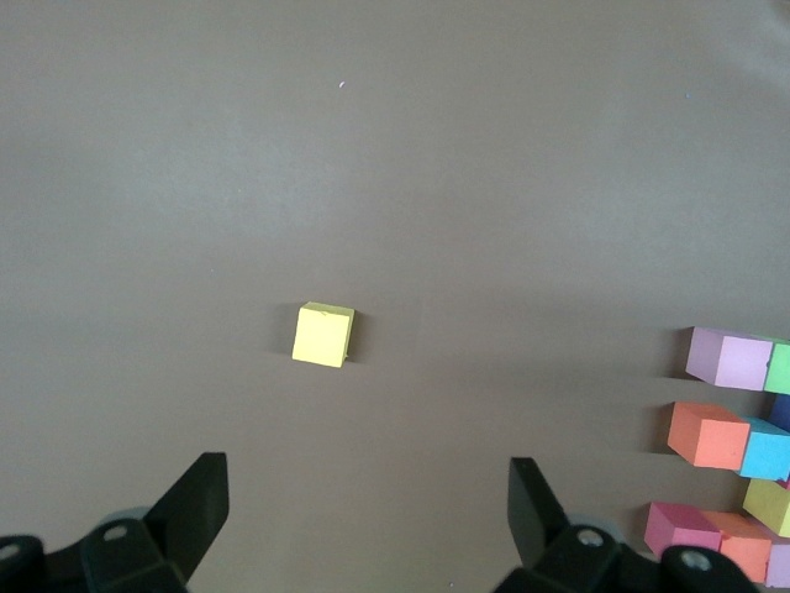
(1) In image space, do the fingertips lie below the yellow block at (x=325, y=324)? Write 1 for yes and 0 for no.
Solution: 1.
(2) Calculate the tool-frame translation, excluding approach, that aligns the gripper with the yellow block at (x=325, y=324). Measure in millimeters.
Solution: 77 mm left and 1 mm up, roughly.
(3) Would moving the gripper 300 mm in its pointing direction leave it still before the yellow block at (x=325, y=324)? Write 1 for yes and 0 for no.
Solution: 1
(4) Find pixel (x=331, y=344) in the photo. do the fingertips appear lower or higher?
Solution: The fingertips are lower in the photo.
